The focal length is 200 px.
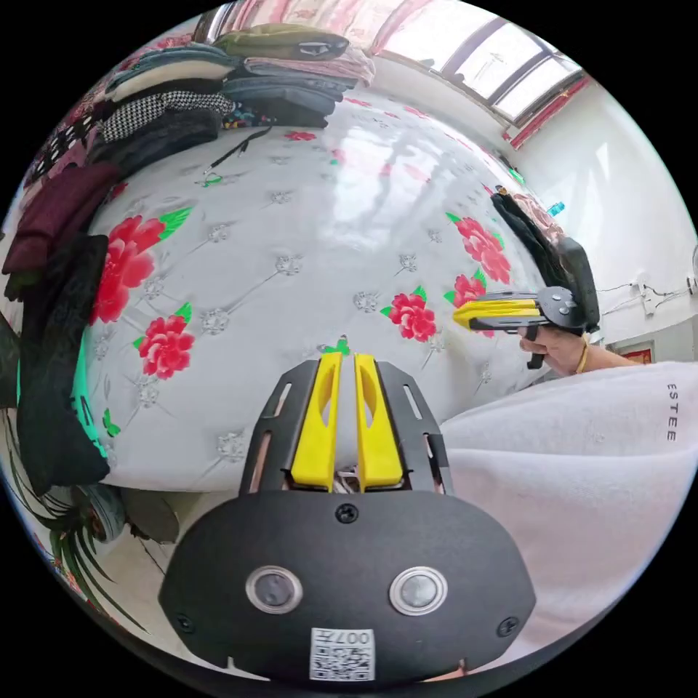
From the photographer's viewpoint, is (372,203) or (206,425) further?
(372,203)

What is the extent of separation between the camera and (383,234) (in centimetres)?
30.0

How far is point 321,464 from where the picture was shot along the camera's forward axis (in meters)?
0.064

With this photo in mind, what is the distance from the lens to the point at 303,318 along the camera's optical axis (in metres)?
0.230

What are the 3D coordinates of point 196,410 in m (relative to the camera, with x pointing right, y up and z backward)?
(-0.161, -0.057, -0.171)

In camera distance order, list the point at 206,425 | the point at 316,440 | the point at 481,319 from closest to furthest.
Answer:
the point at 316,440 → the point at 206,425 → the point at 481,319

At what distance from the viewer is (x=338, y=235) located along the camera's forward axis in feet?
0.892

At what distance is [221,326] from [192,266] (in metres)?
0.099

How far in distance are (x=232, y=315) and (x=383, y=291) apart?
196 mm

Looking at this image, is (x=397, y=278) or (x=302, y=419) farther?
(x=397, y=278)

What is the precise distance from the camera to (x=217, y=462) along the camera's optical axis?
16.8cm

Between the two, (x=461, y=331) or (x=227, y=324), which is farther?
(x=461, y=331)

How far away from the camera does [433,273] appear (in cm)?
31.4

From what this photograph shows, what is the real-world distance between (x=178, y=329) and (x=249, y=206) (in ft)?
0.678

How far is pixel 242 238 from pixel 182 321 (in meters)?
0.133

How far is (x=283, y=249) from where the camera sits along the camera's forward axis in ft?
0.791

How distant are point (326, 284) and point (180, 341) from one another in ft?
0.618

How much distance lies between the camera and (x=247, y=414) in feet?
0.615

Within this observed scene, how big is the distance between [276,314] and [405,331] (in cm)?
16.5

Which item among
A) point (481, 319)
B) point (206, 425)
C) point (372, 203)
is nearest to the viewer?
point (206, 425)

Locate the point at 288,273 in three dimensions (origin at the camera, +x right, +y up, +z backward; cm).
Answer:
(-7.9, 10.1, -23.6)

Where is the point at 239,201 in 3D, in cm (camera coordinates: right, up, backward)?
(-17.3, 23.6, -23.4)

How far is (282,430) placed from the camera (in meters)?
0.074
